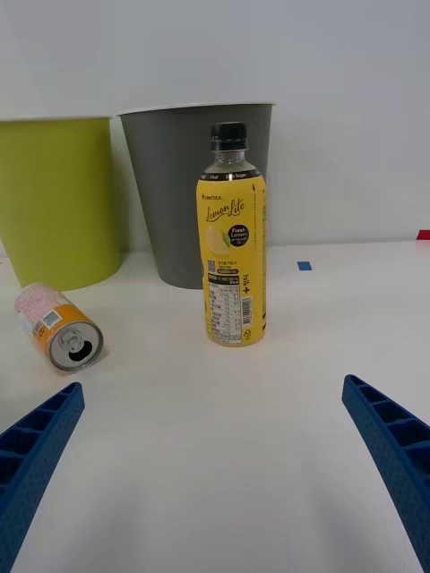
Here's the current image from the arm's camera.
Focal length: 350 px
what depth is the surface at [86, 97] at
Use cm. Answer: 54.1 cm
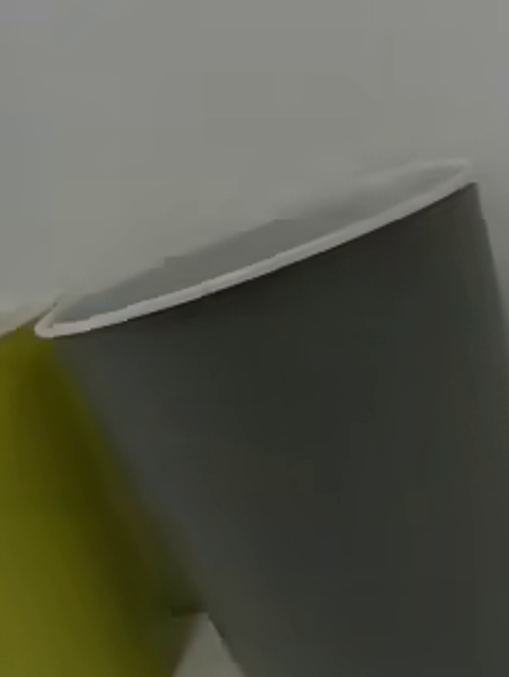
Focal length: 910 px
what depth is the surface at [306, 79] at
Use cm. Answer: 46.6 cm
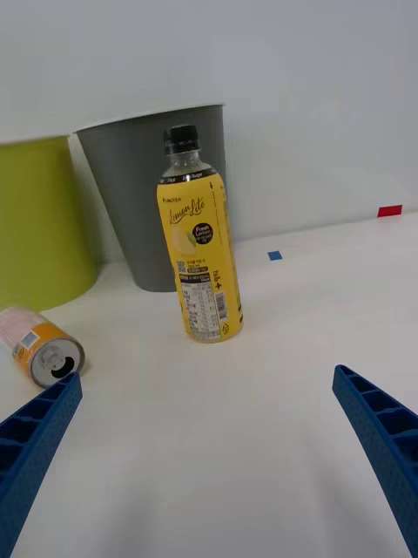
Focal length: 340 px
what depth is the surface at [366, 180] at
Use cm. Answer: 60.6 cm
